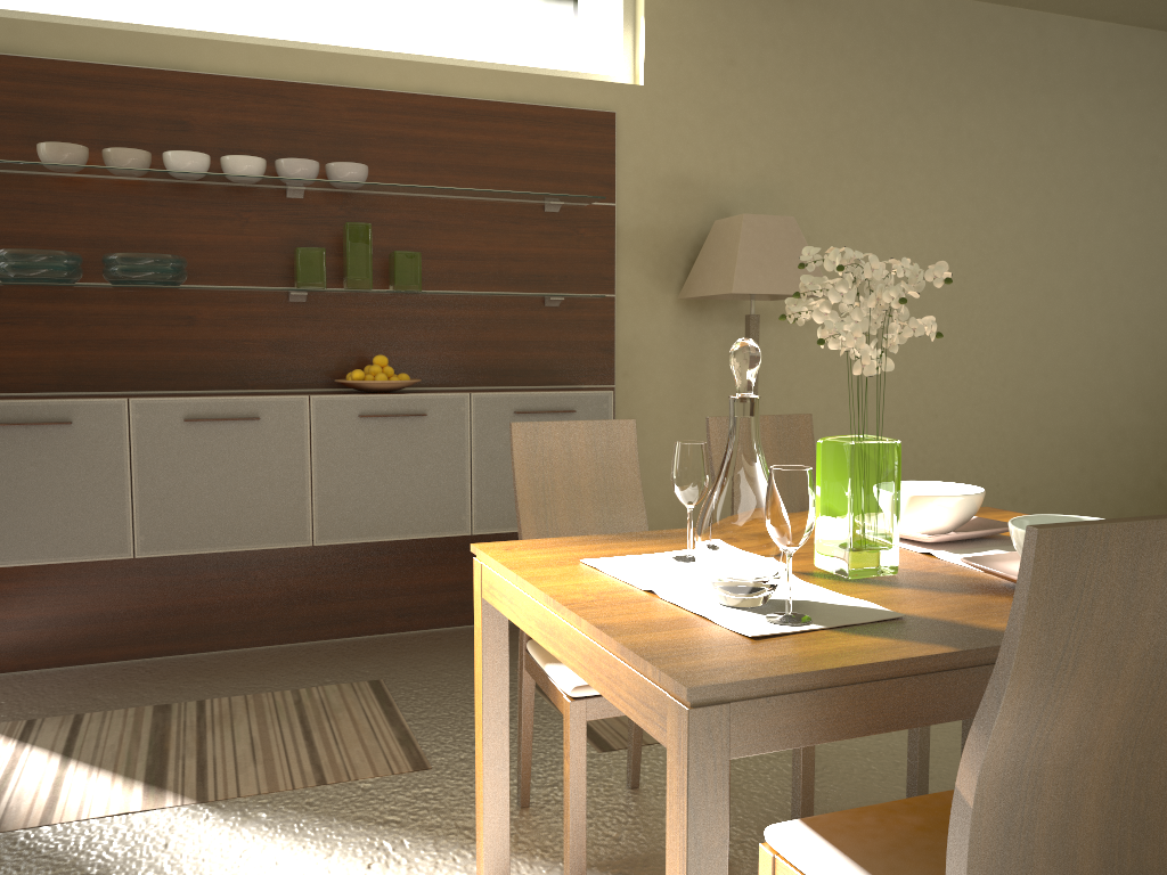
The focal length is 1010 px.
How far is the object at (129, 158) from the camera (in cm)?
366.6
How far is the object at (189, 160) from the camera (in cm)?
372.0
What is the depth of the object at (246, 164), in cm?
380.5
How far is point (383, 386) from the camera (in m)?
3.978
